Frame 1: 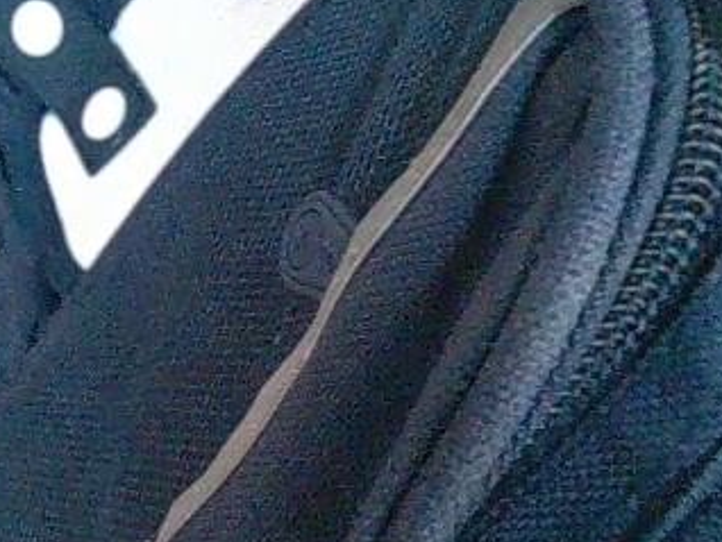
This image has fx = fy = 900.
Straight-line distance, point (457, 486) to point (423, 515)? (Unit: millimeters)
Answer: 3 mm.
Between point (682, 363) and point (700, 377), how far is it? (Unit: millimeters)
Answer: 2 mm.
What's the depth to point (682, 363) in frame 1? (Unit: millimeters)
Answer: 85 mm.
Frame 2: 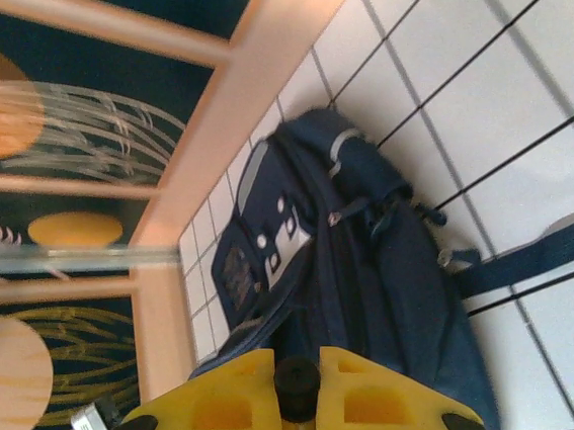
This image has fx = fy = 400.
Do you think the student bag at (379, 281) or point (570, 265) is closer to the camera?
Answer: Point (570, 265).
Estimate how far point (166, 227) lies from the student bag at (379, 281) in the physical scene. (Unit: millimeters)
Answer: 670 mm.
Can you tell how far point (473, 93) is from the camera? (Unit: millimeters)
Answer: 356 mm.
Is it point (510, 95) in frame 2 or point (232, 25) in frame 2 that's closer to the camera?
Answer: Point (510, 95) in frame 2.
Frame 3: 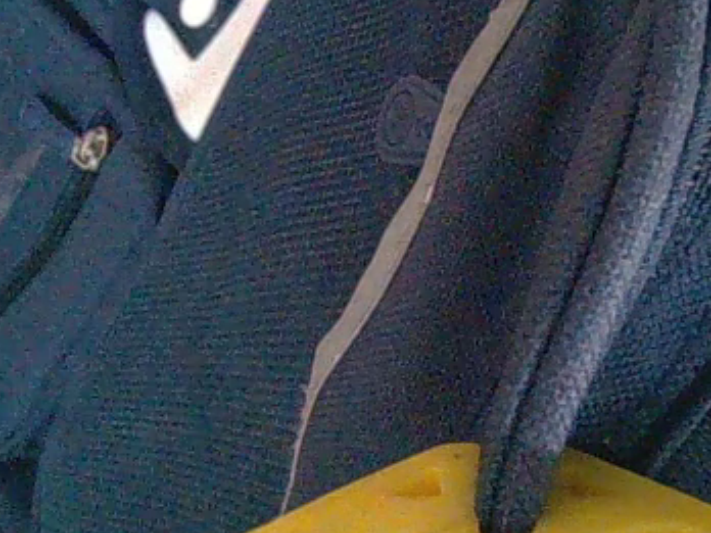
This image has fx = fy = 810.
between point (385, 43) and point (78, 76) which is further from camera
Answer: Point (78, 76).
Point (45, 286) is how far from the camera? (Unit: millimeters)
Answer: 265 mm.
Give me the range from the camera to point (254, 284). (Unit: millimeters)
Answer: 174 mm.
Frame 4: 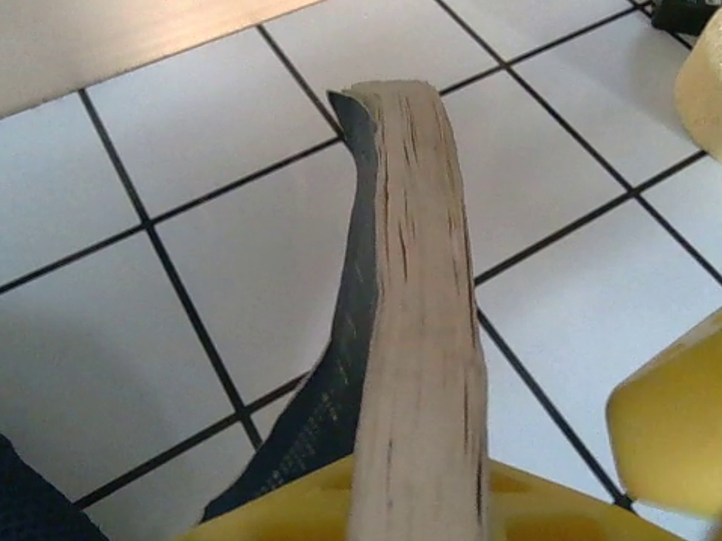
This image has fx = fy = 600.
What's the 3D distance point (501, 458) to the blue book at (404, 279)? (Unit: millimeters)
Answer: 165 mm.
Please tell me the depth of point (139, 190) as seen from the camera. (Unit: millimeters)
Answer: 280 mm.
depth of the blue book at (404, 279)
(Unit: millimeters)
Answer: 71 mm.
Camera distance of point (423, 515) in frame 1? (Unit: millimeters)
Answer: 68 mm.
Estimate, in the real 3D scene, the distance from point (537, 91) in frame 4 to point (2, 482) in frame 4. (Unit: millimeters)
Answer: 280 mm.
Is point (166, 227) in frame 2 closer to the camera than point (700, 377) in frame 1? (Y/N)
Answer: N.
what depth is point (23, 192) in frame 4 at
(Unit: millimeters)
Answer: 282 mm.
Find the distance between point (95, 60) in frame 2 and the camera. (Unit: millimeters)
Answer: 495 mm.
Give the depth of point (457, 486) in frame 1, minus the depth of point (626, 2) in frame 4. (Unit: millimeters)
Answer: -273 mm.
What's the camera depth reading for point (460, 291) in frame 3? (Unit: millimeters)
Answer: 116 mm.
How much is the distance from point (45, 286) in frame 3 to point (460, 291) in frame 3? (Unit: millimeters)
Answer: 185 mm.
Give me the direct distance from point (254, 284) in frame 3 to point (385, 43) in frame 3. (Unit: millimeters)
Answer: 58 mm.
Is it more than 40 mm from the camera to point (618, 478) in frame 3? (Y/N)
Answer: Y.
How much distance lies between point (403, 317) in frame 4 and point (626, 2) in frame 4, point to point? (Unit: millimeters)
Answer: 354 mm.
